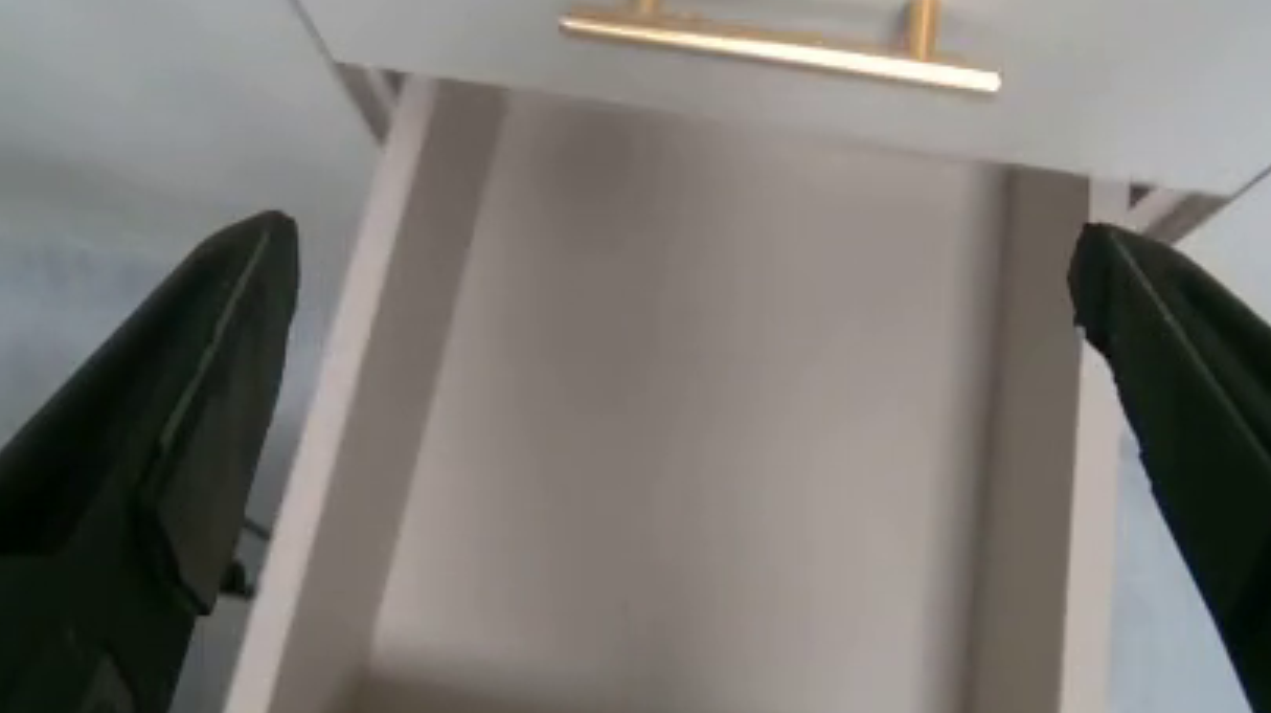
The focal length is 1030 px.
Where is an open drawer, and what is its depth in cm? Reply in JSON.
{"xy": [698, 435], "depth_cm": 59.5}
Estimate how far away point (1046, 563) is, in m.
0.473
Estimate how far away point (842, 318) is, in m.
0.602
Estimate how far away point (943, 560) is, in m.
0.564
